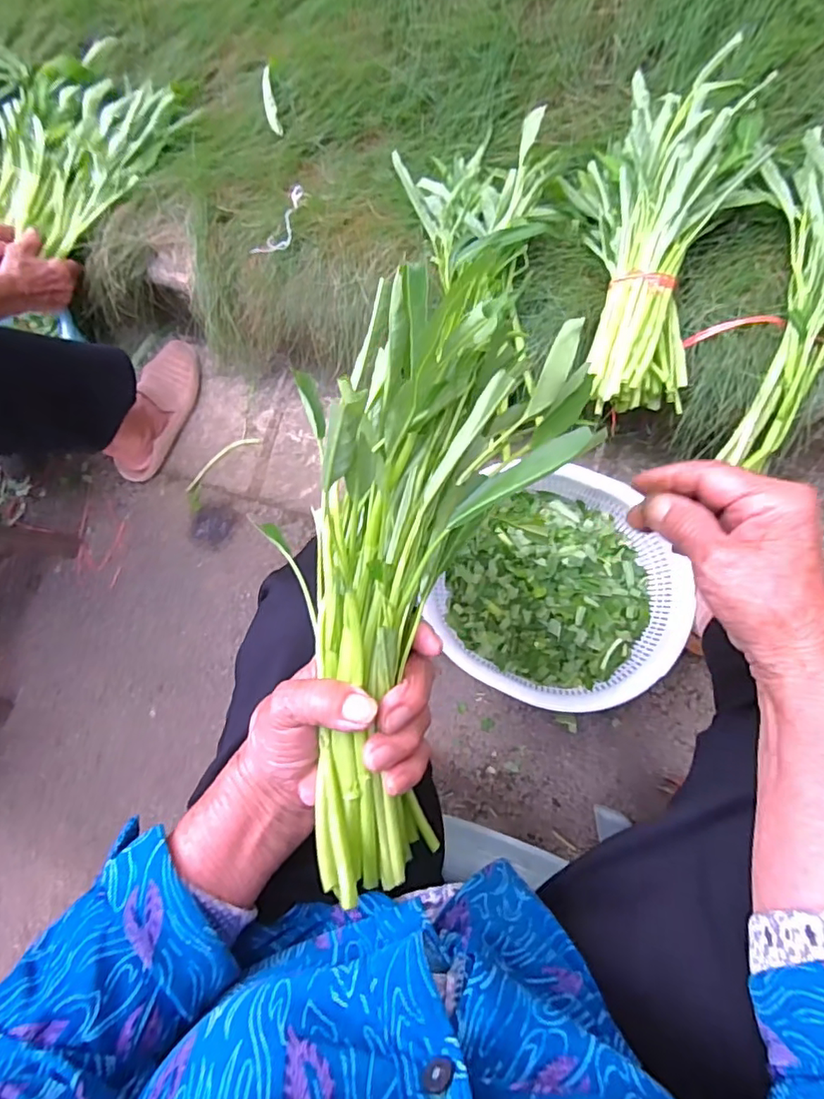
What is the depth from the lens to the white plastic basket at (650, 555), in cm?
68.8
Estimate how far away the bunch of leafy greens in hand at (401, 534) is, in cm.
28.8
